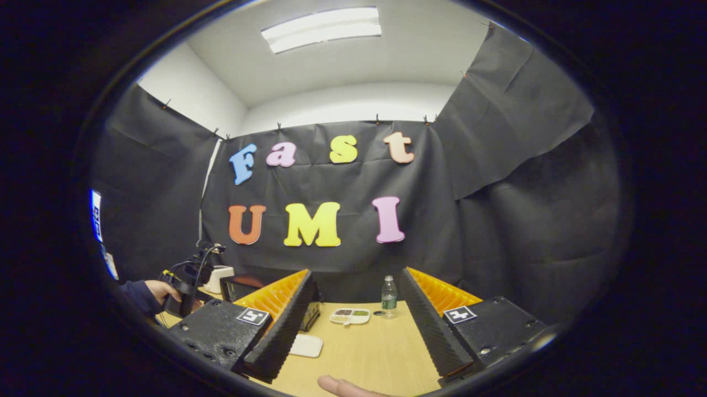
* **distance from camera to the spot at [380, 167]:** 44.4 inches
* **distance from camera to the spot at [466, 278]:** 30.4 inches
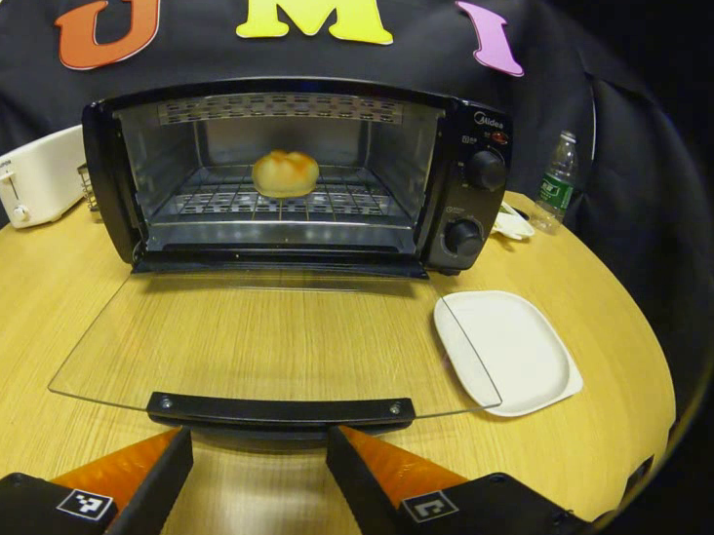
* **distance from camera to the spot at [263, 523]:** 3.9 inches
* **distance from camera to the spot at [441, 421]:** 6.8 inches
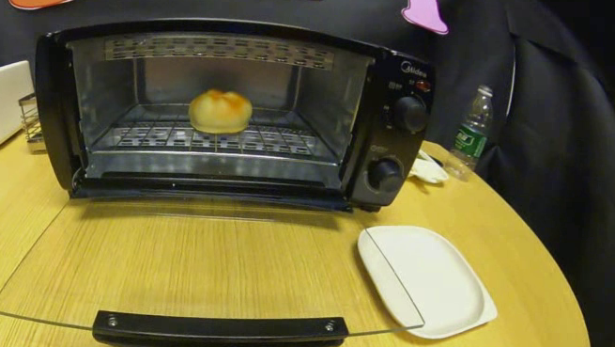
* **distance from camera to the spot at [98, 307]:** 5.3 inches
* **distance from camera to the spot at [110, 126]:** 10.3 inches
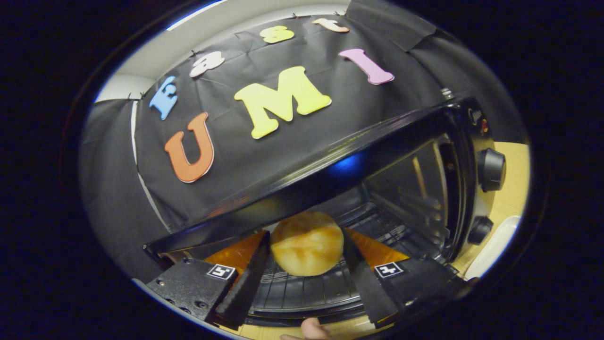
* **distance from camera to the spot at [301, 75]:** 21.3 inches
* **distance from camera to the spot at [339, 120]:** 21.3 inches
